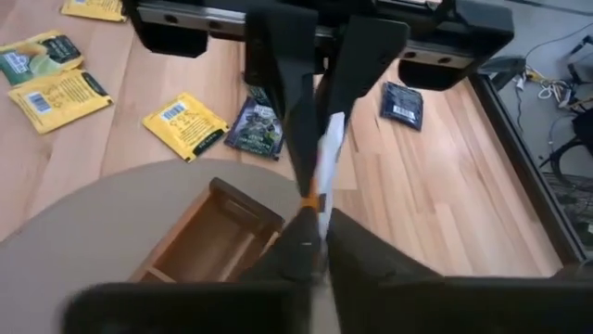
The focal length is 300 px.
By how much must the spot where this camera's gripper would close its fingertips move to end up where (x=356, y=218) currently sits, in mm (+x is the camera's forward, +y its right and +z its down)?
(223, 58, 36)

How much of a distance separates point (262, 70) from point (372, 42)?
5.5cm

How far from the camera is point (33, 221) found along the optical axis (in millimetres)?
259

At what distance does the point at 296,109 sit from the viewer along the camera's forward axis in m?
0.13

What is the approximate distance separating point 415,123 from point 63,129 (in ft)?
1.40

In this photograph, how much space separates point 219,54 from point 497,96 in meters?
0.43

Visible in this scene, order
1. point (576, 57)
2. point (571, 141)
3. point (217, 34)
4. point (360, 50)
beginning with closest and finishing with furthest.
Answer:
point (360, 50)
point (217, 34)
point (571, 141)
point (576, 57)

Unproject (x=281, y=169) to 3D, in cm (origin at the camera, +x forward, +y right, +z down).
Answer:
(34.2, -1.4, 0.1)

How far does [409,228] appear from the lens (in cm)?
34.1

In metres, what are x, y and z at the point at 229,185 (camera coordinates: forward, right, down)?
(0.246, -0.053, 0.013)

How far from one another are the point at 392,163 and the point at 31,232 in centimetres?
37.7

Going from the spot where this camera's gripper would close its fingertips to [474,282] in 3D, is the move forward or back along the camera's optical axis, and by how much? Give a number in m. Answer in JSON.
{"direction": "back", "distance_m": 0.073}

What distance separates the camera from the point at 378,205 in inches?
13.67

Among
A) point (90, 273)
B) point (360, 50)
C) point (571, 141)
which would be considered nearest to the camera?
point (360, 50)

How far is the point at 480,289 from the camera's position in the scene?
0.04 metres

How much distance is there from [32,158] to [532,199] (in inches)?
23.14

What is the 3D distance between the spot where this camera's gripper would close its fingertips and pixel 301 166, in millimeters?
29

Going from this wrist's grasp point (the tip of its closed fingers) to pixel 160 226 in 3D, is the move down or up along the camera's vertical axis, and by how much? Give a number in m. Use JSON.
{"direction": "down", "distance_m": 0.036}

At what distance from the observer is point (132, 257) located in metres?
0.26

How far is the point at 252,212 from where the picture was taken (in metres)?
0.25

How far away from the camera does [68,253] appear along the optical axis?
25.3cm

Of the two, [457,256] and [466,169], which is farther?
[466,169]

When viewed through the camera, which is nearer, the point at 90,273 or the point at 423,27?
the point at 423,27

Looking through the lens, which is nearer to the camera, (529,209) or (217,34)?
(217,34)

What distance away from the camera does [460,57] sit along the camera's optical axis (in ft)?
0.53

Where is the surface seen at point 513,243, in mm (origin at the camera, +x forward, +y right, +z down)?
(363, 269, 91)

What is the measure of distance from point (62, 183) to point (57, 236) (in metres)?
0.05
